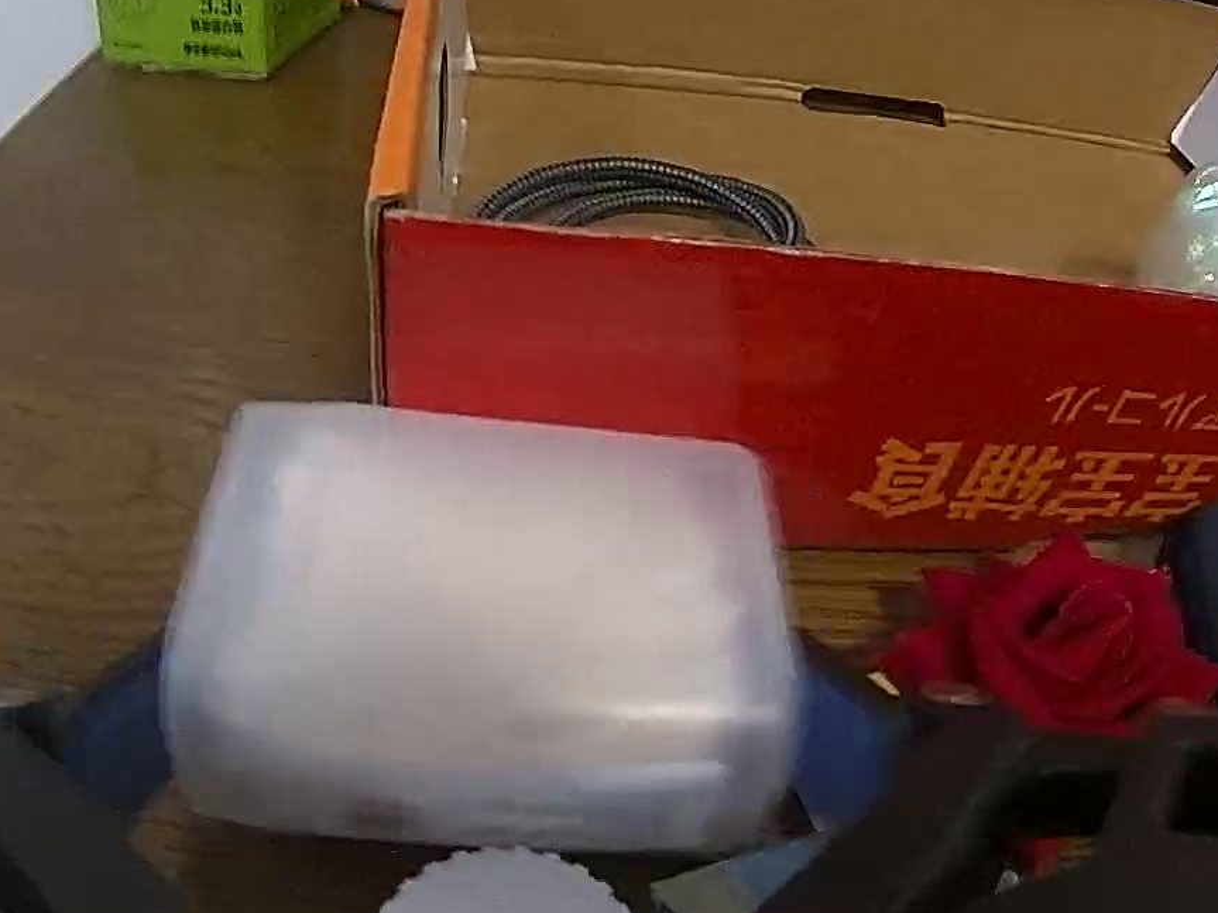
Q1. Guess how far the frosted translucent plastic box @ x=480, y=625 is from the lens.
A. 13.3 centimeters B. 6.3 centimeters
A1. A.

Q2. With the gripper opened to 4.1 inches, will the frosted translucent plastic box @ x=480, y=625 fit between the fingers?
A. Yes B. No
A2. A.

